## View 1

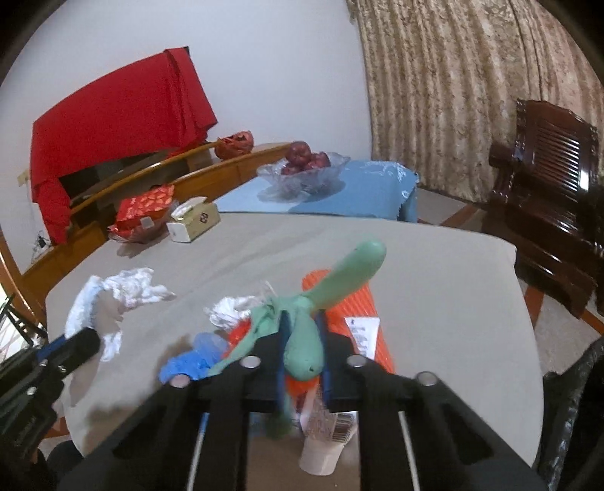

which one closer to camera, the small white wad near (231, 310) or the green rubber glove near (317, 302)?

the green rubber glove

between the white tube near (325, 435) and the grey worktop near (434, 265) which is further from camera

the grey worktop

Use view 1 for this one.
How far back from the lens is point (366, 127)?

2.127 meters

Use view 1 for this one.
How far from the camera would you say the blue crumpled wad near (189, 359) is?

0.165 meters

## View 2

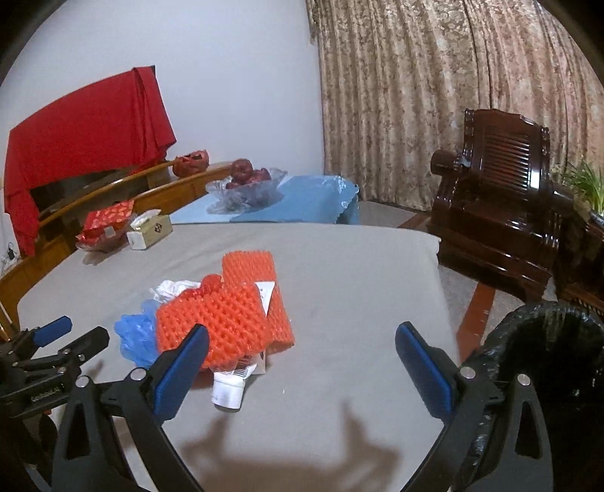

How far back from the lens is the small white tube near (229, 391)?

0.171 meters

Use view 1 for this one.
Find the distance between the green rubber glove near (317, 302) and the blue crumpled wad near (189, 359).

0.121 meters

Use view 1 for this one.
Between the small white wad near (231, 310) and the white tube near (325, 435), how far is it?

0.152 meters

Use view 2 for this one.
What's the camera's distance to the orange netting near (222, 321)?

0.184 meters

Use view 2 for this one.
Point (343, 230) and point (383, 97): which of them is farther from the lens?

point (383, 97)

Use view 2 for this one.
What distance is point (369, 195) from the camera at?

2.273 meters

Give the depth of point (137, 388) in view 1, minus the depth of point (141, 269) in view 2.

-0.227 meters

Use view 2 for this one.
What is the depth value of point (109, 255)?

0.531 meters

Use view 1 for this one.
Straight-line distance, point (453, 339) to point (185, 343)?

0.319 meters

